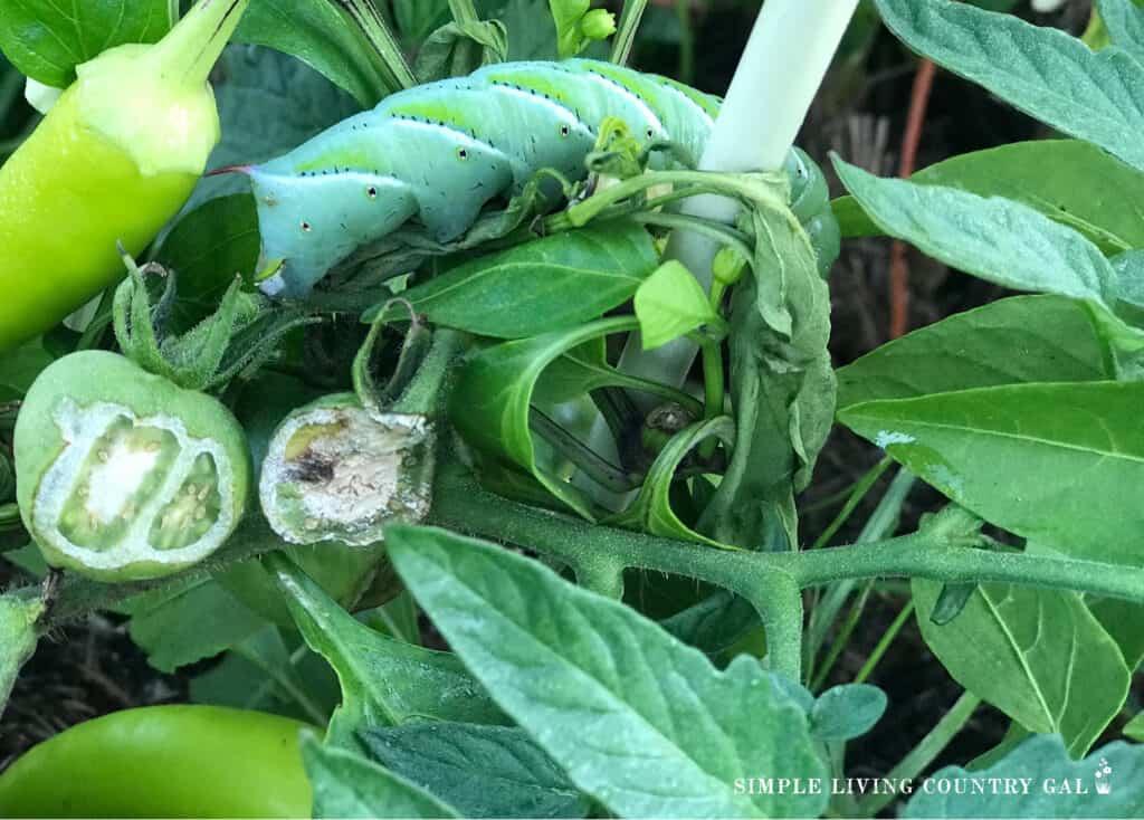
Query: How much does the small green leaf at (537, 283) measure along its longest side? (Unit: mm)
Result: Maybe 41 millimetres.
